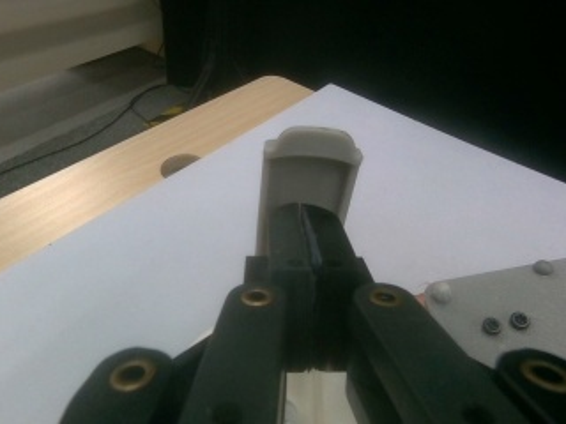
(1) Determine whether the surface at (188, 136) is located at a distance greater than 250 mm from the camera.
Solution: Yes
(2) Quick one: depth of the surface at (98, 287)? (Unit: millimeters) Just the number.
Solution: 274
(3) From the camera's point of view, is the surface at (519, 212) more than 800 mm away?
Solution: No
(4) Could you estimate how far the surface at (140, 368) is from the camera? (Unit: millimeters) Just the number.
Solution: 60
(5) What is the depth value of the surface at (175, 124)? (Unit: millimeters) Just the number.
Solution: 471
